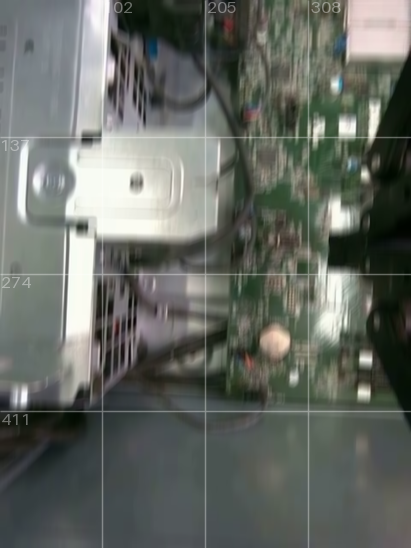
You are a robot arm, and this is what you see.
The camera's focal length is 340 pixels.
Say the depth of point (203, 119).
24.2 centimeters.
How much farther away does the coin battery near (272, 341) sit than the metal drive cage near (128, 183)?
7.2 centimeters.
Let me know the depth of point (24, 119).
14.9 centimeters.
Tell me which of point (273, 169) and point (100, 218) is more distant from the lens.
Point (273, 169).
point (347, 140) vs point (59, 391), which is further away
Point (347, 140).
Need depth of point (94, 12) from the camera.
15.2 centimeters.
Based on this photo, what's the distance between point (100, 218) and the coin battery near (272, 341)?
13.2 centimeters.
